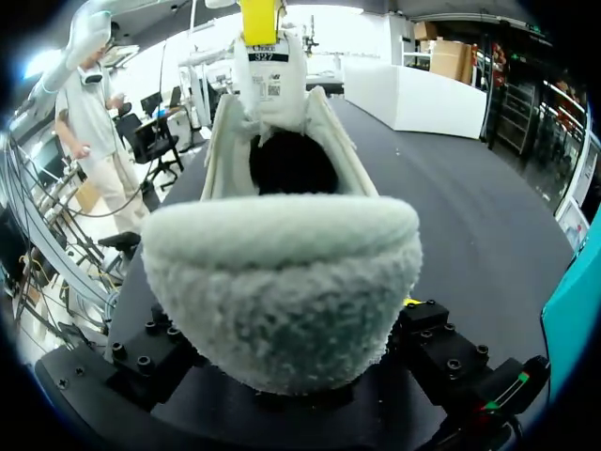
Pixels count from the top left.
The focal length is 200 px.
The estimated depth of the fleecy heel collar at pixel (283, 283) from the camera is 3.8 centimeters.
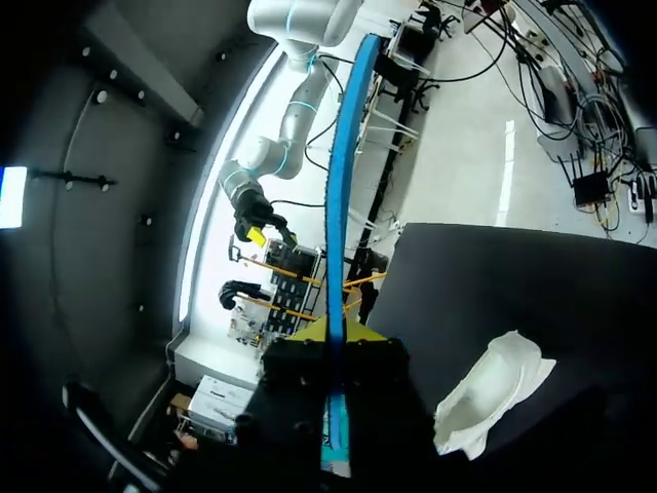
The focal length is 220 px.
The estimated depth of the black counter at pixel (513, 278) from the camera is 25.5 centimeters.
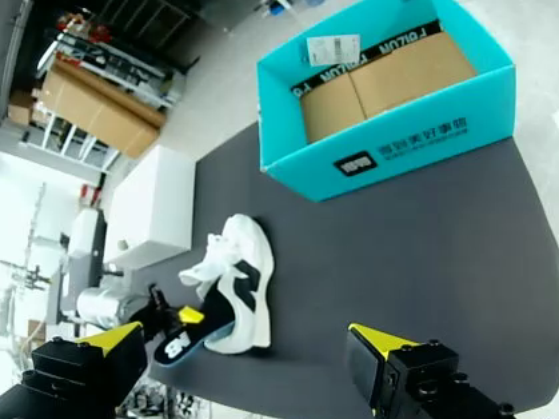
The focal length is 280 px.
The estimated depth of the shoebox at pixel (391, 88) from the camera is 49.3 centimeters.
